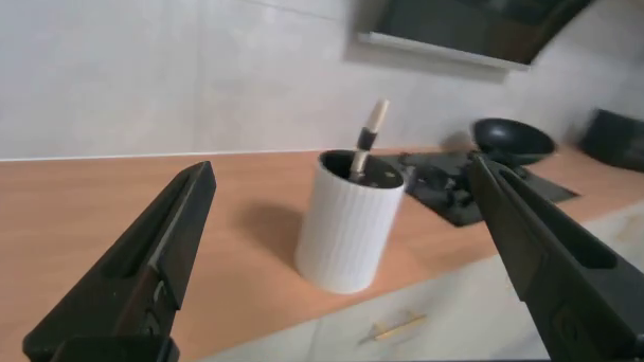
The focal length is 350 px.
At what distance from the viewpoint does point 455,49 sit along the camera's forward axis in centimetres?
107.7

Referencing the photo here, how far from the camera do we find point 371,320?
640 mm

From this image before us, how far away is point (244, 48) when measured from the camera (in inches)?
33.88

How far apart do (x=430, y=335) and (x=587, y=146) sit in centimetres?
172.4

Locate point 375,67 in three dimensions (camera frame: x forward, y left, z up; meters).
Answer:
(1.114, -0.172, 0.367)

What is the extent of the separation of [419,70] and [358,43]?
300 mm

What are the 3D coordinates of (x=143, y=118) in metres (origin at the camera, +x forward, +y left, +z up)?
(0.809, 0.424, 0.150)

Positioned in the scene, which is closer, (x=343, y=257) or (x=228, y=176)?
(x=343, y=257)

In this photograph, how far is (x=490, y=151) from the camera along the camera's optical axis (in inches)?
46.53

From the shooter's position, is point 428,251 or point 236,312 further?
point 428,251

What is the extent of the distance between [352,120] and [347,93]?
0.099 m

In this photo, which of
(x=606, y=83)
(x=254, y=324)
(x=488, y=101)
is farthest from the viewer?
(x=606, y=83)

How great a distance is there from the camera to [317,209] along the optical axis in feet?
1.660

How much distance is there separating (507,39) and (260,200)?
40.42 inches

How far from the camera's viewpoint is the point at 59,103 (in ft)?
2.315

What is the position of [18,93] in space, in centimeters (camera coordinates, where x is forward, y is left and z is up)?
(66.3, 59.8, 17.2)

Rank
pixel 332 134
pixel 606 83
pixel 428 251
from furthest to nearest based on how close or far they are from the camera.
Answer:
pixel 606 83
pixel 332 134
pixel 428 251

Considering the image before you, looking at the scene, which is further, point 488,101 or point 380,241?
point 488,101

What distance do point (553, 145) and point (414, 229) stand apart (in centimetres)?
75.3

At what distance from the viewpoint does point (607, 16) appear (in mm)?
1671

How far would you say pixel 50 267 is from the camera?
46.5cm

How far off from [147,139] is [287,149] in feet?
1.322

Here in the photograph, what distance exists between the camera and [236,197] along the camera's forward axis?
760 mm
